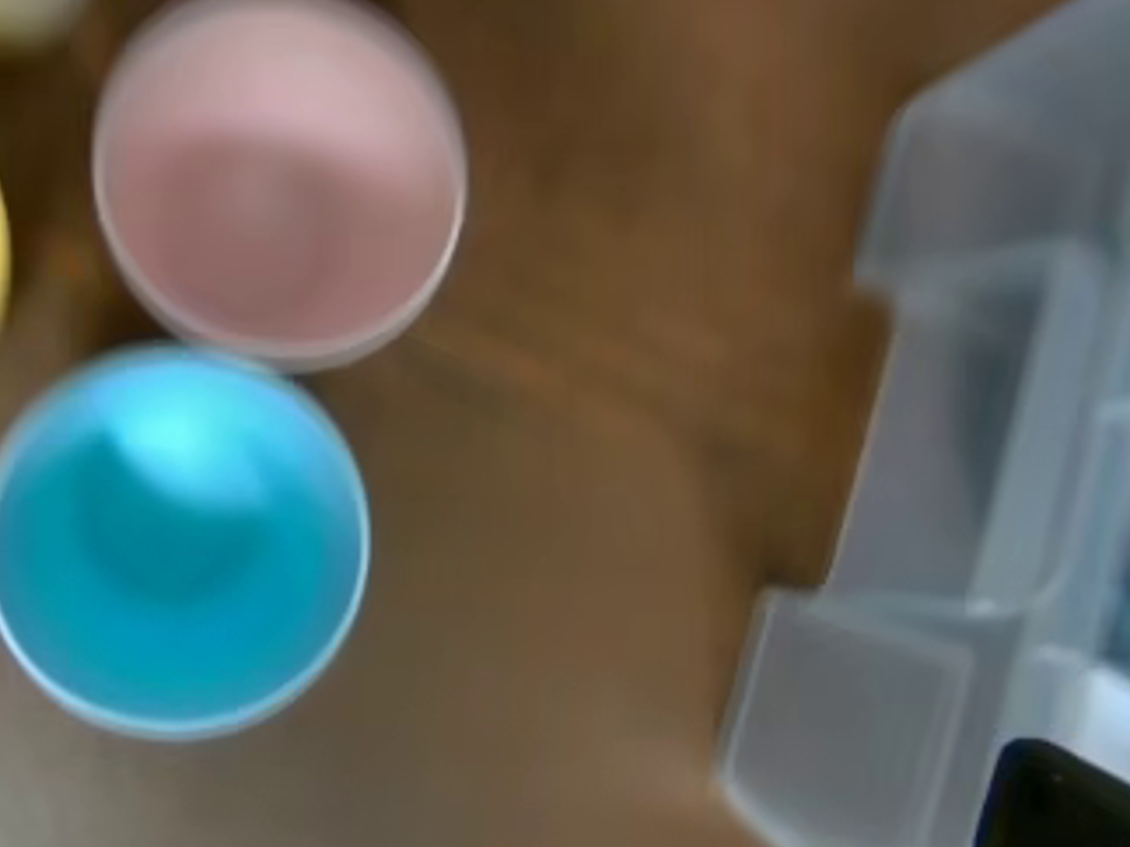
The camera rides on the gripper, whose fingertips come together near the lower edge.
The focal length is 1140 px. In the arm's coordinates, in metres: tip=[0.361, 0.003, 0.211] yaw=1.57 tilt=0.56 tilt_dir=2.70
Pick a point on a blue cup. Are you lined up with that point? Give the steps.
Blue cup: at (176, 495)
Going straight down, the gripper lands at: (202, 561)
Offset right in the image ≈ -0.007 m
Offset up in the image ≈ 0.018 m
Image right, in the arm's axes = (cos(yaw), sin(yaw)) = (cos(1.57), sin(1.57)) = (0.001, 1.000)
Image up, in the arm's axes = (-sin(yaw), cos(yaw)) = (-1.000, 0.001)
Move = offset right · image right + offset up · image up = -0.007 · (0.001, 1.000) + 0.018 · (-1.000, 0.001) = (-0.018, -0.007) m
Target = tip + move = (0.361, 0.003) + (-0.018, -0.007) = (0.343, -0.004) m
Length of the move = √((-0.018)² + (-0.007)²) = 0.019 m
Lined up (within 0.02 m)? 0.019 < 0.02, so yes
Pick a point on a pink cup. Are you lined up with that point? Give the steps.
Pink cup: at (278, 124)
Going straight down, the gripper lands at: (202, 561)
Offset right in the image ≈ 0.016 m
Offset up in the image ≈ 0.114 m
Image right, in the arm's axes = (cos(yaw), sin(yaw)) = (cos(1.57), sin(1.57)) = (0.001, 1.000)
Image up, in the arm's axes = (-sin(yaw), cos(yaw)) = (-1.000, 0.001)
Move = offset right · image right + offset up · image up = 0.016 · (0.001, 1.000) + 0.114 · (-1.000, 0.001) = (-0.114, 0.016) m
Target = tip + move = (0.361, 0.003) + (-0.114, 0.016) = (0.247, 0.019) m
Length of the move = √((-0.114)² + 0.016²) = 0.115 m
Lined up (within 0.02 m)? 0.115 ≥ 0.02, so no
